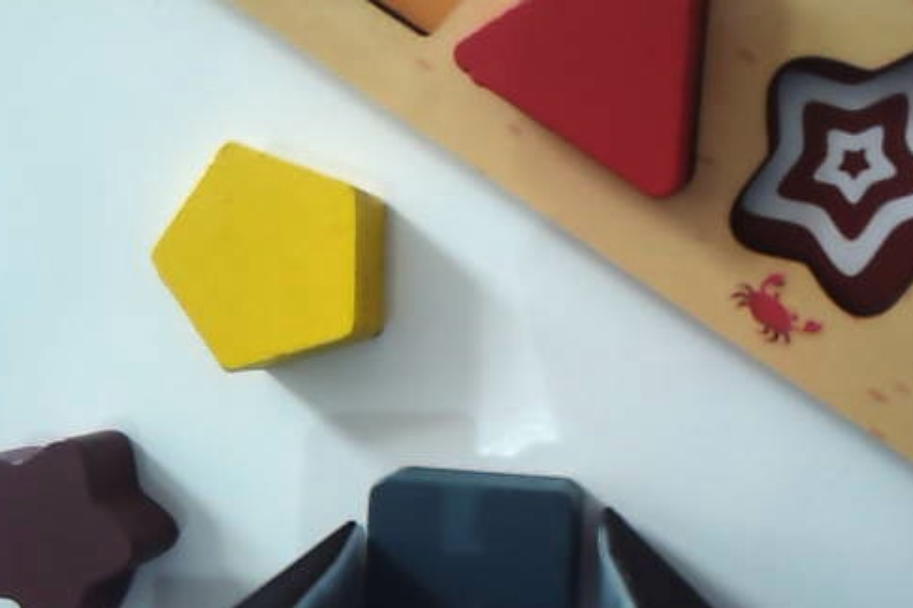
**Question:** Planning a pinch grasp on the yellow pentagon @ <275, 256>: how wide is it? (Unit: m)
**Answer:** approx. 0.035 m

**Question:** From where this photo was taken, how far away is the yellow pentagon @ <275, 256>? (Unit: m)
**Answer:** approx. 0.130 m

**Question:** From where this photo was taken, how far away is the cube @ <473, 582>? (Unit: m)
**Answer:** approx. 0.116 m

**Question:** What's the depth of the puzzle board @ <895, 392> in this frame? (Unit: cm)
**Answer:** approx. 11.8 cm

